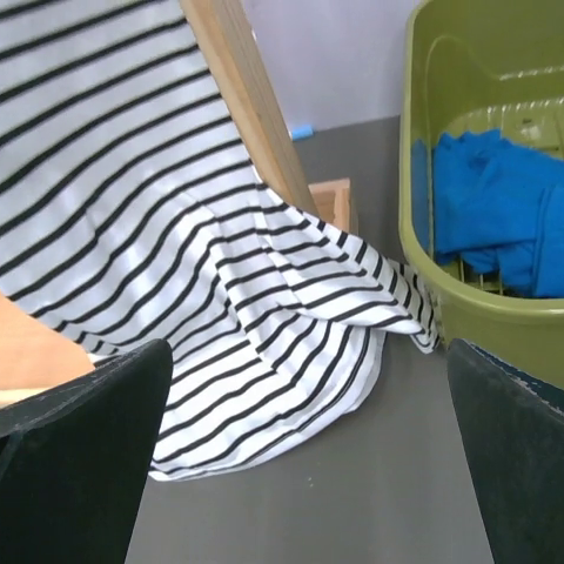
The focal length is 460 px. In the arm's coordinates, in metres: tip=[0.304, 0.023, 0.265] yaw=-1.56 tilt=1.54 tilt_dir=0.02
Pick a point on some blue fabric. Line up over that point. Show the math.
Blue fabric: pixel (562, 234)
Spot straight below the gripper: (398, 515)
Error right in the picture ~ 0.154 m
Error up in the picture ~ 0.175 m
Picture right, in the arm's axes = (cos(yaw), sin(yaw)) = (cos(-1.56), sin(-1.56)) = (0.011, -1.000)
Picture up, in the arm's axes = (-sin(yaw), cos(yaw)) = (1.000, 0.011)
Move = error right * picture right + error up * picture up = 0.154 * (0.011, -1.000) + 0.175 * (1.000, 0.011) = (0.177, -0.152) m
Target = tip + move = (0.304, 0.023) + (0.177, -0.152) = (0.481, -0.129) m
Length of the move = sqrt(0.177**2 + (-0.152)**2) = 0.233 m
Lined up before moving (within 0.02 m)? 0.233 >= 0.02, so no
